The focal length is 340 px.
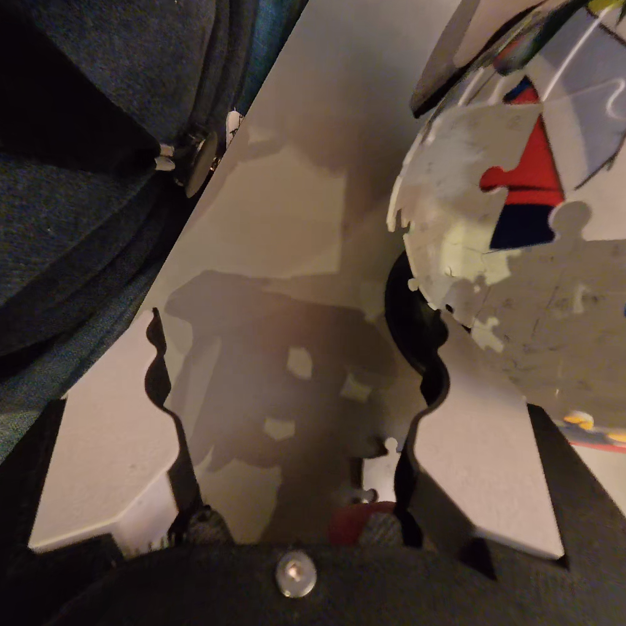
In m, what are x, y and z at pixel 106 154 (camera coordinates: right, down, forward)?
(-0.062, -0.047, 0.104)

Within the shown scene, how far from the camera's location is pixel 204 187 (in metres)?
0.185

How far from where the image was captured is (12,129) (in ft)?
0.254

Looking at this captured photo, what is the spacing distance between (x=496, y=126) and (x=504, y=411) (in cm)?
6.6

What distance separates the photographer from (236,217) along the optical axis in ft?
0.581

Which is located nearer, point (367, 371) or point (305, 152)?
point (367, 371)

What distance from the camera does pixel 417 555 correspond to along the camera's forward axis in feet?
0.163

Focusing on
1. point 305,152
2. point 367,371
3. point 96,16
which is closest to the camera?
point 96,16

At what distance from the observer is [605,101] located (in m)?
0.069

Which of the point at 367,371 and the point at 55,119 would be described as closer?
the point at 55,119

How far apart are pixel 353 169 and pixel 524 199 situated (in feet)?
0.447

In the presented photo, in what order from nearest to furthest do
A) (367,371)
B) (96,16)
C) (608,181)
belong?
(608,181) < (96,16) < (367,371)

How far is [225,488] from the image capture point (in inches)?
5.15

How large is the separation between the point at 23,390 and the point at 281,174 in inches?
6.70

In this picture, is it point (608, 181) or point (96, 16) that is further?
point (96, 16)

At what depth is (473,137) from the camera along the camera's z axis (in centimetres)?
8.7

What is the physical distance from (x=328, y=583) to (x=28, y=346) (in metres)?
0.172

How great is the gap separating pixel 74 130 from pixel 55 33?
0.020 metres

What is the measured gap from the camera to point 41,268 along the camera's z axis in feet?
0.348

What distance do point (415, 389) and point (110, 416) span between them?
0.417 ft

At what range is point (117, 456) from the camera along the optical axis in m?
0.066

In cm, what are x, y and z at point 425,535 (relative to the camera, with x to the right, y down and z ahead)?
(2.4, 4.7, 6.9)

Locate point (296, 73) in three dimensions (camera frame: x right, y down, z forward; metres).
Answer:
(-0.011, -0.142, 0.219)
